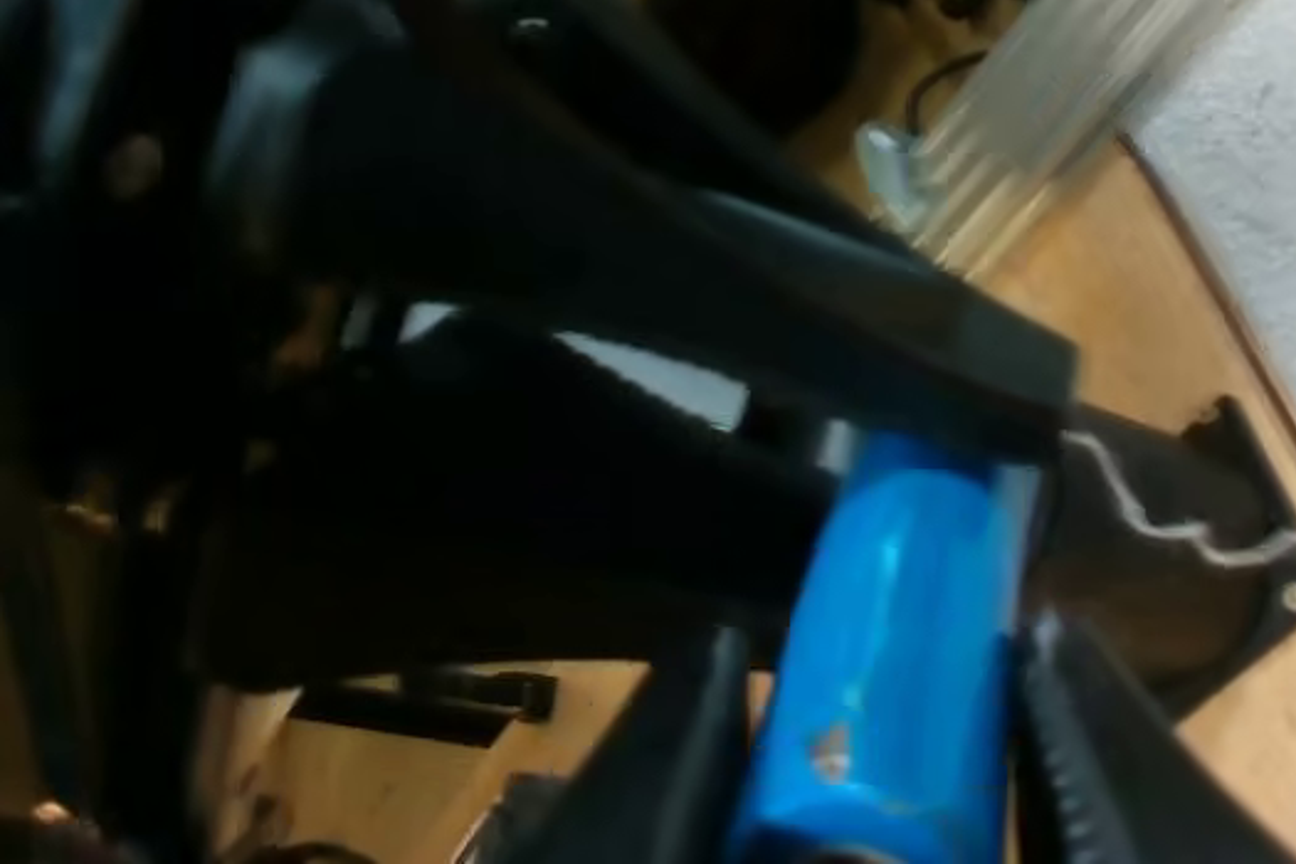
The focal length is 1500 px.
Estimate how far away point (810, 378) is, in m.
0.133
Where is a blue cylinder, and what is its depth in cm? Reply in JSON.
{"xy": [889, 667], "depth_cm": 9.5}
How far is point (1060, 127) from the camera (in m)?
0.559
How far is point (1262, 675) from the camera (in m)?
0.421
